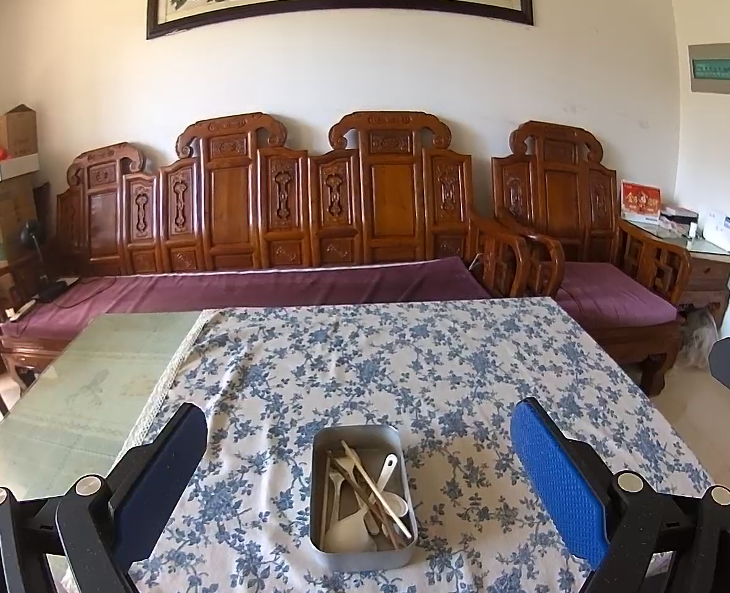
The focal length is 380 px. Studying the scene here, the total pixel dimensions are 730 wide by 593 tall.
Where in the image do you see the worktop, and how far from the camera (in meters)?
(70,408), 0.584 meters

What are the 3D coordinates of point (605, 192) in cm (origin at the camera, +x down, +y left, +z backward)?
(-51.8, -119.6, -156.2)

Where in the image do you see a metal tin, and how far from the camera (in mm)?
[360, 553], 339 mm

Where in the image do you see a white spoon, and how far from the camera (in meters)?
(397, 504), 0.438 meters

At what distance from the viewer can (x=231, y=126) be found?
1464 mm

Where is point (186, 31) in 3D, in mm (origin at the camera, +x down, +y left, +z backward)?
(-1225, 821, -1293)

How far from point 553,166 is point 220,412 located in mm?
1671

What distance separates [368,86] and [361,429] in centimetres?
144.0

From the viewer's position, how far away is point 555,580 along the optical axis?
31.7cm

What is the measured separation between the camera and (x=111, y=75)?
133.1cm

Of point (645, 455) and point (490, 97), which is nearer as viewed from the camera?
point (645, 455)

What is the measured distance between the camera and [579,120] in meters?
1.506

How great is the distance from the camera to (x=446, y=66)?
1428 millimetres

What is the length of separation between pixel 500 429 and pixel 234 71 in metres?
1.677

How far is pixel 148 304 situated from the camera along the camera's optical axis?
127.8 cm

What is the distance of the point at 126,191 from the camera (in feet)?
4.981

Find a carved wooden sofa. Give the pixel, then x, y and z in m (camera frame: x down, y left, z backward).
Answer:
(298, 205), at (-0.387, 0.279, -1.564)

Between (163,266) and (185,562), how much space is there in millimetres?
1508

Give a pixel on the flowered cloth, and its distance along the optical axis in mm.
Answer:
(422, 371), 734 mm

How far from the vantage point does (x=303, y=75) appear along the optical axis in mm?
1431

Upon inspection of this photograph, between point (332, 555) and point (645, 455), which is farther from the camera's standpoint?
point (645, 455)

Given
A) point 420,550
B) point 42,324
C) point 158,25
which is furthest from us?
point 158,25
